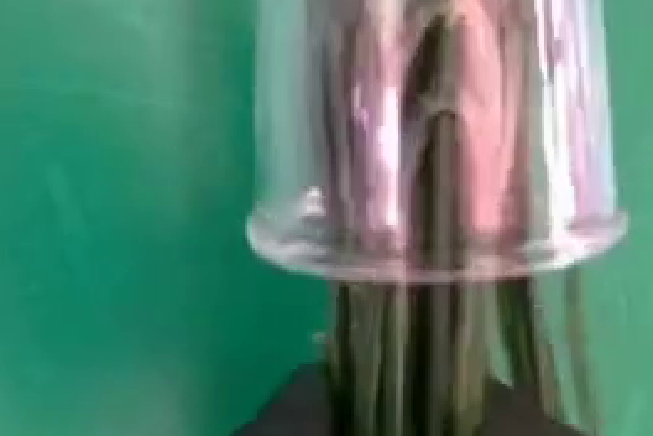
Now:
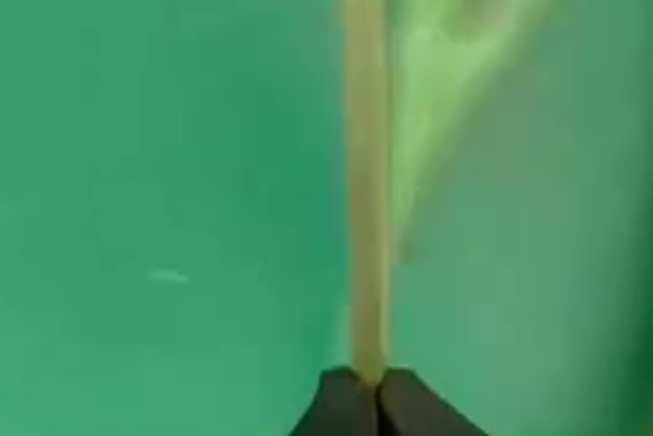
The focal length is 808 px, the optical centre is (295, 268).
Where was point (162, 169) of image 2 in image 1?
out of view
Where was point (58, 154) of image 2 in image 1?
out of view
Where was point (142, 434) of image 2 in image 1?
out of view
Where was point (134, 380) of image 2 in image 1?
out of view
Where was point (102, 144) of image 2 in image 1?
out of view
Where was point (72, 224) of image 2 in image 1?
out of view
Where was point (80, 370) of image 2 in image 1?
out of view
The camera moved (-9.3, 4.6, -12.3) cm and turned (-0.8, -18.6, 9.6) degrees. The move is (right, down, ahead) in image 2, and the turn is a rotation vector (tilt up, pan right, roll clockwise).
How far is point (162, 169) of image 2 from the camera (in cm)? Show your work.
In image 1: out of view, so can't triangulate
Depth ≈ 24.9 cm
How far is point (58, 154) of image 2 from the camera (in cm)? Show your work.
In image 1: out of view, so can't triangulate
Depth ≈ 24.8 cm
